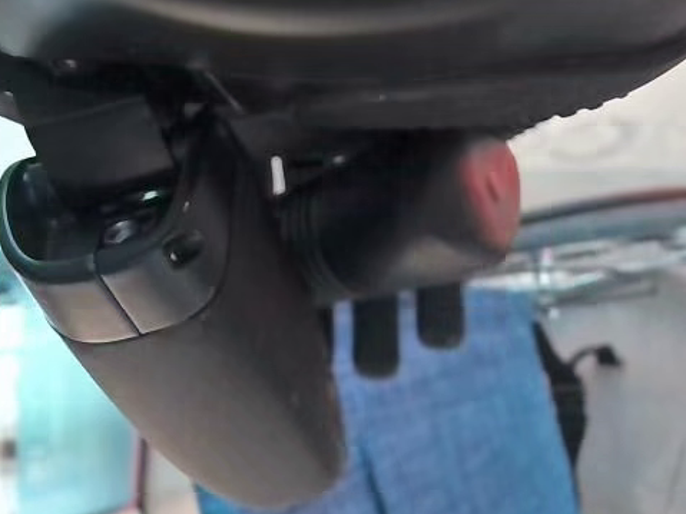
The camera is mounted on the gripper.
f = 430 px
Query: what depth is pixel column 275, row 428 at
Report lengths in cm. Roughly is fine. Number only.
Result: 7
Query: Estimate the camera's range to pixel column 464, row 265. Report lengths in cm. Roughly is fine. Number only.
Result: 8
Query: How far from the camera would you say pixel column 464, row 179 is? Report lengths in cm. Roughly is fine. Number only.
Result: 7
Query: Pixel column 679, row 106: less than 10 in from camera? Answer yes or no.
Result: no
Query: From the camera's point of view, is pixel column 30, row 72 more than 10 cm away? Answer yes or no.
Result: no
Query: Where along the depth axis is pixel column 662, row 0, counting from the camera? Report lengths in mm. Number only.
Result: 49
